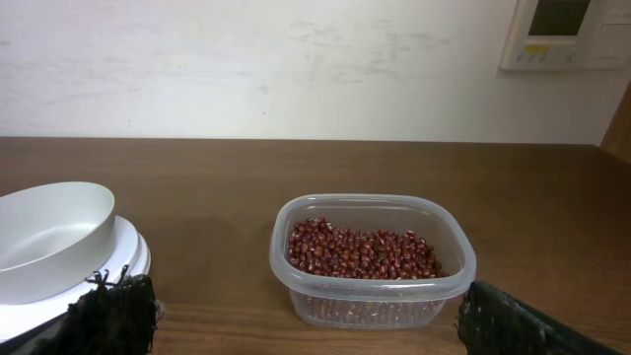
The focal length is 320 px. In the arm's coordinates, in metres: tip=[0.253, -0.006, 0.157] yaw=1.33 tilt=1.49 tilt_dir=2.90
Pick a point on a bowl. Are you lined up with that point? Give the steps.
Bowl: pixel (49, 237)
Going straight down, the gripper lands: below the image
Error right in the image ≈ -0.254 m
Error up in the image ≈ 0.170 m
Image right, in the arm's axes = (cos(yaw), sin(yaw)) = (cos(1.33), sin(1.33)) = (0.238, 0.971)
Image up, in the arm's axes = (-sin(yaw), cos(yaw)) = (-0.971, 0.238)
Move = error right · image right + error up · image up = -0.254 · (0.238, 0.971) + 0.170 · (-0.971, 0.238) = (-0.226, -0.206) m
Target = tip + move = (0.253, -0.006) + (-0.226, -0.206) = (0.027, -0.212) m
Length of the move = √((-0.226)² + (-0.206)²) = 0.306 m
Lined up (within 0.02 m)? 0.306 ≥ 0.02, so no
